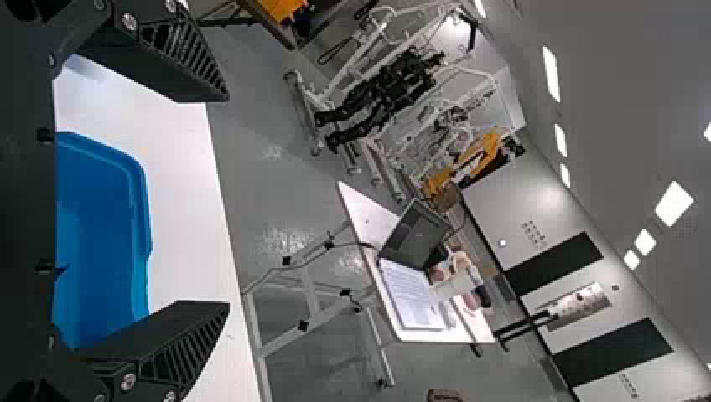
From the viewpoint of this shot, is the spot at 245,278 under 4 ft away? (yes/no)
no
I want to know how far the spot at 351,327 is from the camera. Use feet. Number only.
7.4
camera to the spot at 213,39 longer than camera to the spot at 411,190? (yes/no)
no
